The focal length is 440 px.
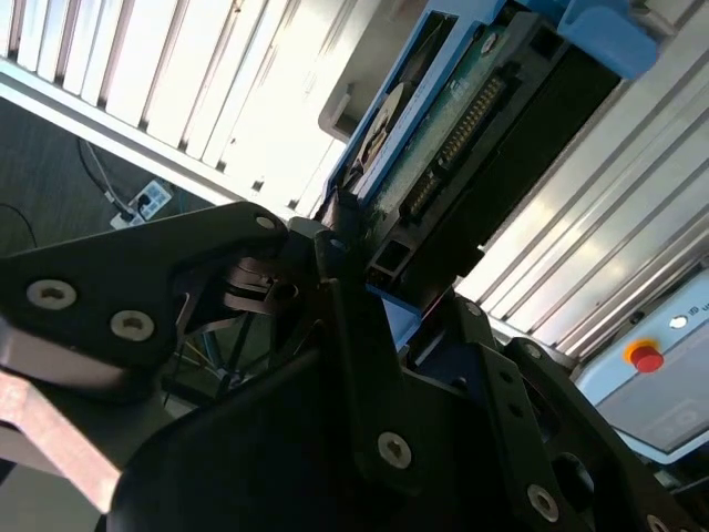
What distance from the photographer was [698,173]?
1.375ft

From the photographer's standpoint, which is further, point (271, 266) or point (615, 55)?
point (271, 266)

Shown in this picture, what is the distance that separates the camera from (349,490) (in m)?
0.064

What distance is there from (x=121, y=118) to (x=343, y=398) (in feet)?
1.422

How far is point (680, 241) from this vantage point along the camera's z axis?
458 millimetres

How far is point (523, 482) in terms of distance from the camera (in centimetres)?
7.4

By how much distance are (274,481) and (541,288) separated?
488mm

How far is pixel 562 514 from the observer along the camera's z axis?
72mm

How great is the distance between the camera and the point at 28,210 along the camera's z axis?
1405 millimetres

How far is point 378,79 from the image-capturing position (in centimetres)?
37.8

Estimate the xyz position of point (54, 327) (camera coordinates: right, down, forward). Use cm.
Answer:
(-4.4, 1.0, 6.4)

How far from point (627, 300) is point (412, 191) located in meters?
0.494

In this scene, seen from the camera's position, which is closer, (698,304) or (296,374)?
(296,374)

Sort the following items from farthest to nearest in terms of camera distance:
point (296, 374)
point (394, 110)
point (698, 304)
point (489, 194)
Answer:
1. point (698, 304)
2. point (394, 110)
3. point (489, 194)
4. point (296, 374)

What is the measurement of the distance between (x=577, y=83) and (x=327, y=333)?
77 mm

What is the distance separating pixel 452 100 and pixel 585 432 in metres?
0.088

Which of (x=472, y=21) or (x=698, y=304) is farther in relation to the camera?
(x=698, y=304)

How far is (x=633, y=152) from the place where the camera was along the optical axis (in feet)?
1.349

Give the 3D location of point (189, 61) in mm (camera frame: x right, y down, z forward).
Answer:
(-144, -178, 385)

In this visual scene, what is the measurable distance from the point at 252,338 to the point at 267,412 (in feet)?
5.057

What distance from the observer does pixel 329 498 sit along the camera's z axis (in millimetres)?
63

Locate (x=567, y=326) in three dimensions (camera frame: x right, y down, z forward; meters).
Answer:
(0.256, 0.076, 0.521)

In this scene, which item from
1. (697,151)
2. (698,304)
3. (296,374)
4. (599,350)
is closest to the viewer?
(296,374)
